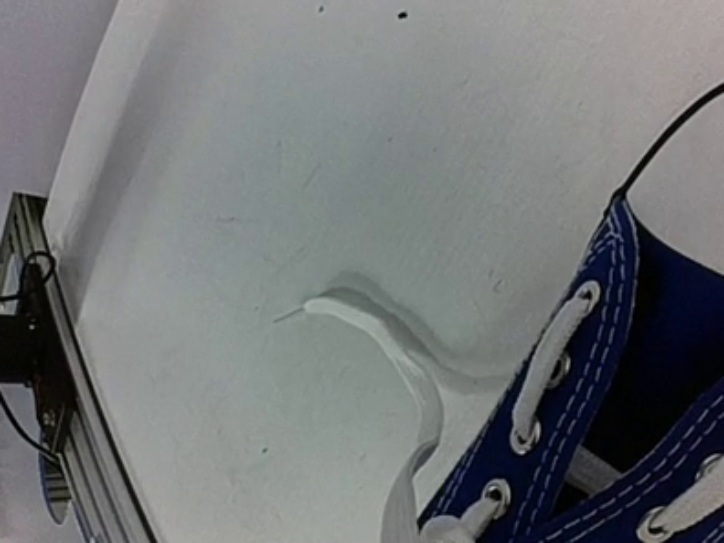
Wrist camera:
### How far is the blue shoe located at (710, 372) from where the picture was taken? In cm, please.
around 11.4 centimetres

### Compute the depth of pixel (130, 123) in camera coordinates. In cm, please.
around 46.2 centimetres

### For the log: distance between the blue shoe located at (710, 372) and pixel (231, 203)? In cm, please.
around 26.8 centimetres

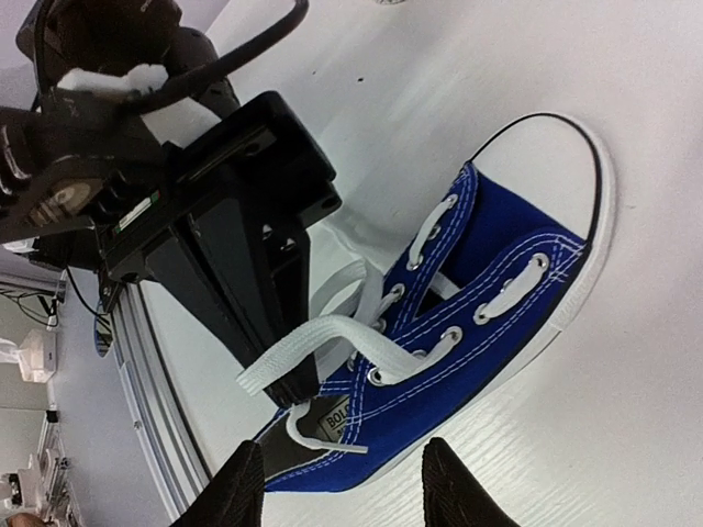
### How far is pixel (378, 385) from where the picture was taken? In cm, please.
around 15.2 centimetres

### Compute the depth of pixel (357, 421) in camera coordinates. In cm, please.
around 15.6 centimetres

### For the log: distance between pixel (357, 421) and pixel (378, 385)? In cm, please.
around 2.0 centimetres

